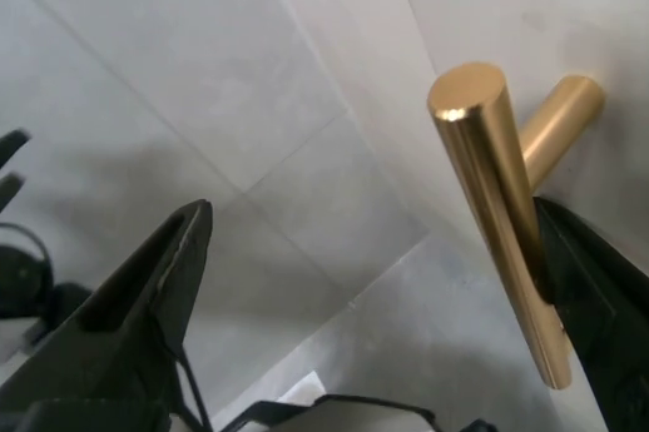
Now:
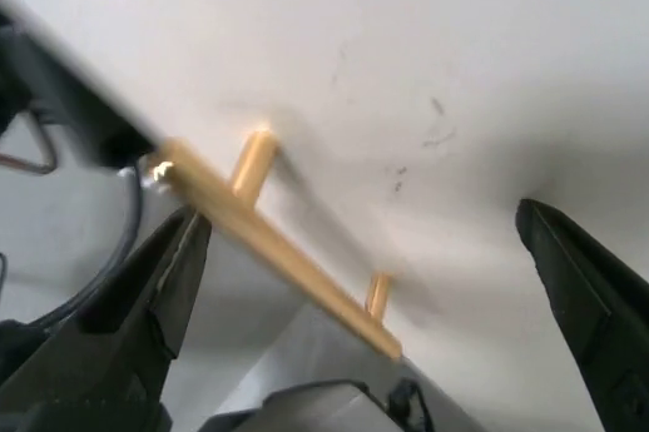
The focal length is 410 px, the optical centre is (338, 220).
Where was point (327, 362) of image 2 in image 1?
[378, 366]
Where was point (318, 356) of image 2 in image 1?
[370, 357]
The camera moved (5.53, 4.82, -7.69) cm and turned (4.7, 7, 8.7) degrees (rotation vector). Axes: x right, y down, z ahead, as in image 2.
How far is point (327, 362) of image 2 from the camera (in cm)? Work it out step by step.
Match in image 1: (378, 366)
Lens distortion: small
With the camera's turn undone = (378, 366) rotated by (-4.7, -7, -8.7) degrees = (353, 399)
Parallax in y = 399 - 362 = 37 px
Pixels from centre = 399 - 220 = 179 px
Depth = (focal length × move down - pixels from centre × move ahead) / parallax = (410 × 4.82 - 179 × (-7.69)) / 37 = (1976.2 - (-1376.51)) / 37 = 3352.71 / 37 = 90.6 cm
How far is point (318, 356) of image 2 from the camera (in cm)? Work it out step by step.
Match in image 1: (370, 357)
Lens distortion: small
With the camera's turn undone = (370, 357) rotated by (-4.7, -7, -8.7) degrees = (344, 392)
Parallax in y = 392 - 356 = 36 px
Pixels from centre = 392 - 220 = 172 px
Depth = (focal length × move down - pixels from centre × move ahead) / parallax = (410 × 4.82 - 172 × (-7.69)) / 36 = (1976.2 - (-1322.68)) / 36 = 3298.88 / 36 = 91.6 cm
